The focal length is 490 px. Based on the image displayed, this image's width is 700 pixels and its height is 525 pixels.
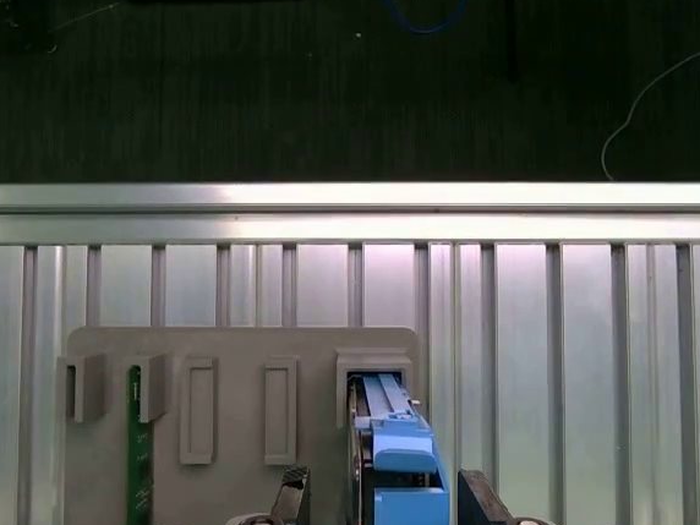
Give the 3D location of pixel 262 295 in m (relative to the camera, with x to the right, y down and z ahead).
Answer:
(-0.052, 0.020, 0.290)

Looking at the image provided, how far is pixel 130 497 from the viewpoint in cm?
25.5

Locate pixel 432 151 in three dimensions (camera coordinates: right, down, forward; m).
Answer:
(0.188, -0.253, 1.107)

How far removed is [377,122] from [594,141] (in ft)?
1.645

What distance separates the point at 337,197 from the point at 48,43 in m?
1.192

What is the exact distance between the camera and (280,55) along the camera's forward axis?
1130mm

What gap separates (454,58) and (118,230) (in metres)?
1.027

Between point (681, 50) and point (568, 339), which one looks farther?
point (681, 50)

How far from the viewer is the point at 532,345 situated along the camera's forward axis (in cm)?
28.8

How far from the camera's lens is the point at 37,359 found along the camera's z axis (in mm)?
287

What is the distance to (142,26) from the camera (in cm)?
113.3

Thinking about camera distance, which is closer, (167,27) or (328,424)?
(328,424)

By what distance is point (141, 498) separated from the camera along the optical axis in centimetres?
26.4

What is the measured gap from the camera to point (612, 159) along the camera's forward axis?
110.8 cm

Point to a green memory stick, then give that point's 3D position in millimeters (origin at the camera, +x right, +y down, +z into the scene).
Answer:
(138, 452), at (-115, 104, 261)

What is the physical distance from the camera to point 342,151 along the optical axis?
1107 mm

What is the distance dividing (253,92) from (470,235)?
958mm
